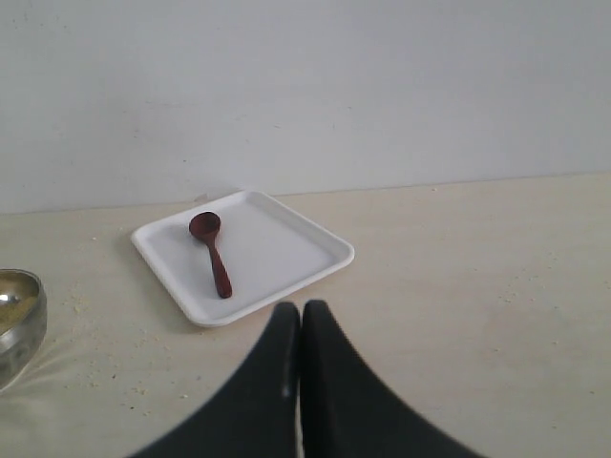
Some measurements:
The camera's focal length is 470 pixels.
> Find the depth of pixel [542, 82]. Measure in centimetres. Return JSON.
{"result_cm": 61.2}
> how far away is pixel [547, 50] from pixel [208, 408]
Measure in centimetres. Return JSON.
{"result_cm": 65.0}
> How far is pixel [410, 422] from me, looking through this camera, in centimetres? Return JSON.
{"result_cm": 6.8}
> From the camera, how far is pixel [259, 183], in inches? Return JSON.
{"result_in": 27.4}
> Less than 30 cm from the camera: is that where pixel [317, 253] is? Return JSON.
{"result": false}
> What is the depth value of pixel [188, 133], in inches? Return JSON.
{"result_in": 26.1}
